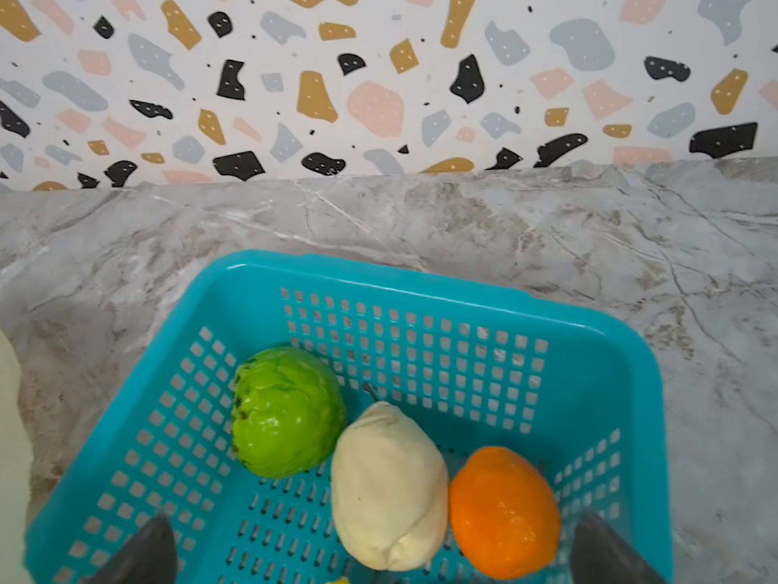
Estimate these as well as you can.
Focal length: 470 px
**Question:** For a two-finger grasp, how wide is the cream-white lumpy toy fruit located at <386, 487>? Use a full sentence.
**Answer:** The estimated width of the cream-white lumpy toy fruit located at <386, 487> is 6 cm.

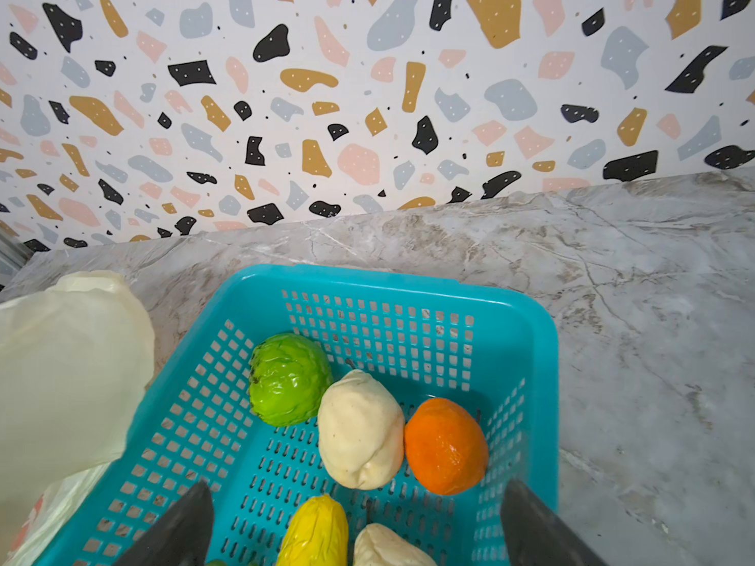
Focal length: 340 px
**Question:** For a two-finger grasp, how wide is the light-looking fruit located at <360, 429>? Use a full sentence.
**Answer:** The estimated width of the light-looking fruit located at <360, 429> is 6 cm.

